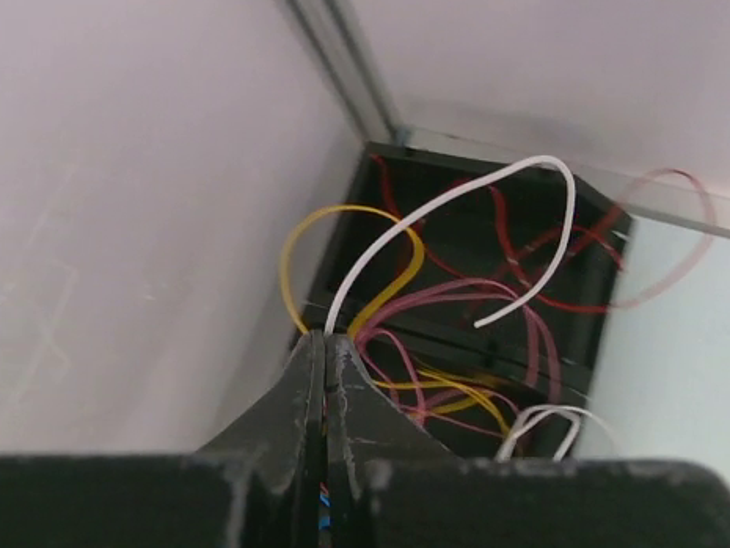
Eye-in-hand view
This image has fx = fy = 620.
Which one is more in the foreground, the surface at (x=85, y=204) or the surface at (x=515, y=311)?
the surface at (x=85, y=204)

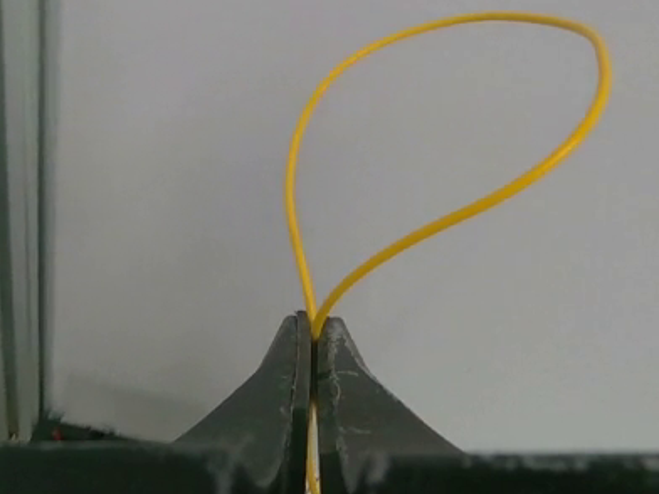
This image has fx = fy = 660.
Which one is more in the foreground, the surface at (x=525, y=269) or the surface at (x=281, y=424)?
the surface at (x=281, y=424)

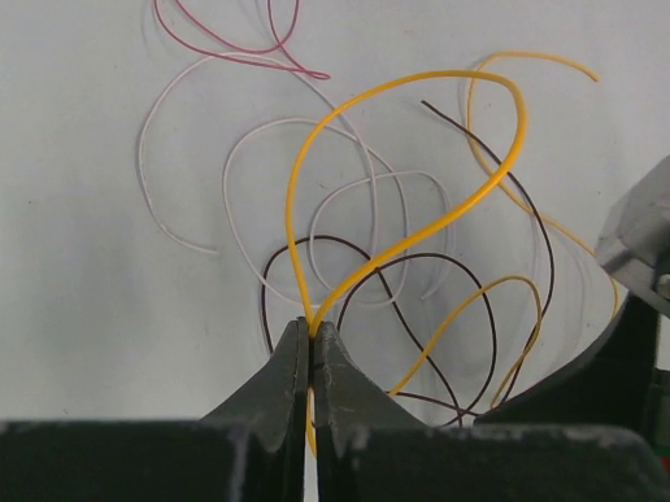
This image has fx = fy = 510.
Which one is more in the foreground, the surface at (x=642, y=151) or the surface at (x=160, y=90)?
the surface at (x=160, y=90)

